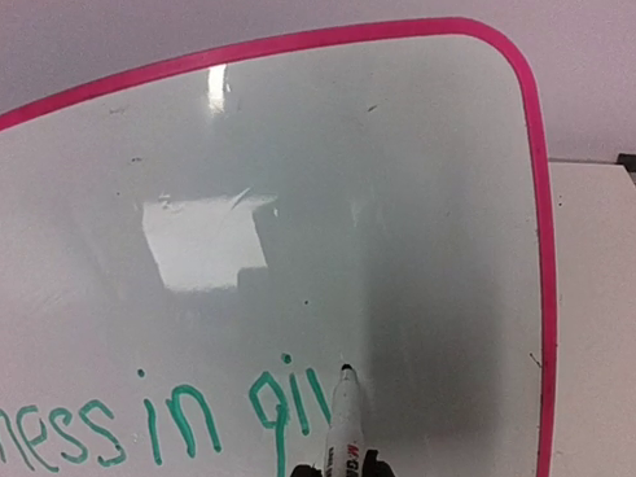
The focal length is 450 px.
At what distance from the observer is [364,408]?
145 mm

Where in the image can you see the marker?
(346, 440)

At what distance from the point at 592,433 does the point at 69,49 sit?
2.215 feet

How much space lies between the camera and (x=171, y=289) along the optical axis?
142 millimetres

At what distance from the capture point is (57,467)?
15.5cm

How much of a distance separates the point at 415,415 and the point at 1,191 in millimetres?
172

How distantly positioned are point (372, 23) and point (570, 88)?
421mm

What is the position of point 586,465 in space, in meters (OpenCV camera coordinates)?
(0.176, 0.149, 0.230)

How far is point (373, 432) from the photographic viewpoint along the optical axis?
0.146 m

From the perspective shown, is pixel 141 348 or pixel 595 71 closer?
pixel 141 348

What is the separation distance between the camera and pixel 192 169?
0.446 feet

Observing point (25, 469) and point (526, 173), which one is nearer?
point (526, 173)

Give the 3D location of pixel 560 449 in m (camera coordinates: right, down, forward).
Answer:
(0.160, 0.139, 0.243)

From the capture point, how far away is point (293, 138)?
13.4 cm

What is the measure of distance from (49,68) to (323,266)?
56.6 centimetres

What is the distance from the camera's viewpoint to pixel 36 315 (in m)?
0.145

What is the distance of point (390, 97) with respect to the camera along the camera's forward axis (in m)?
0.131

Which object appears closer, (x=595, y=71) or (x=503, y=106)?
(x=503, y=106)
